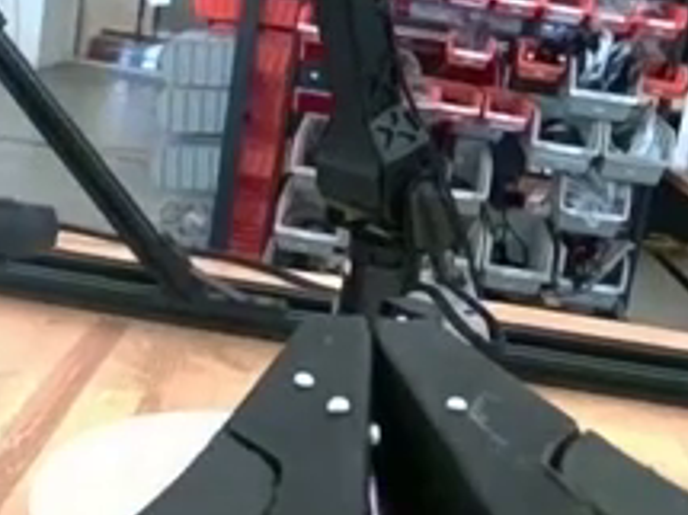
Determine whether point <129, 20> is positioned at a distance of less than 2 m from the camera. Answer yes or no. No
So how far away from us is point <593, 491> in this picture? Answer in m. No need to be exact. It's about 0.07 m away.
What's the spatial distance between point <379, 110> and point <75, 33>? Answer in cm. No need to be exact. Straight line: 417 cm.
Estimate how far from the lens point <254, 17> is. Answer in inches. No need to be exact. About 105 in.
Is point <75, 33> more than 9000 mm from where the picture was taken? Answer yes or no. No
